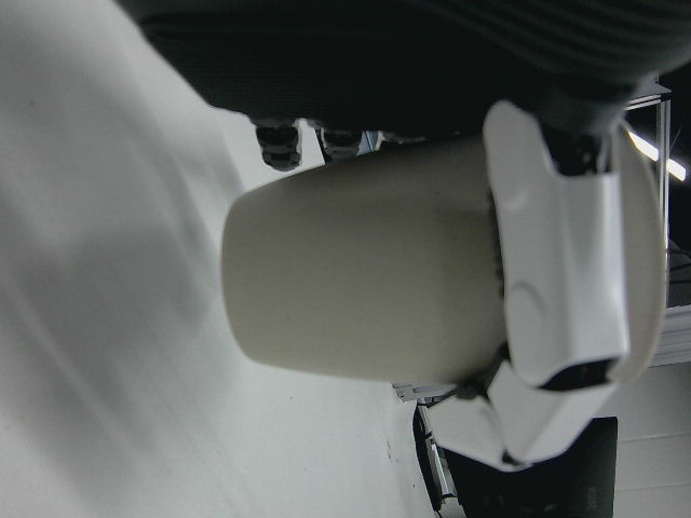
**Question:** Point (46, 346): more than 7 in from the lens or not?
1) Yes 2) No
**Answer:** 2)

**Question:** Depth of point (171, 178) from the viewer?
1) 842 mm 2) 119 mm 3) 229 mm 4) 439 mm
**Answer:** 3)

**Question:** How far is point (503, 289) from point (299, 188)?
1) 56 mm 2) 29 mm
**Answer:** 1)

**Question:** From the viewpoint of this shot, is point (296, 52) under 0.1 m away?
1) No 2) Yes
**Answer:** 2)

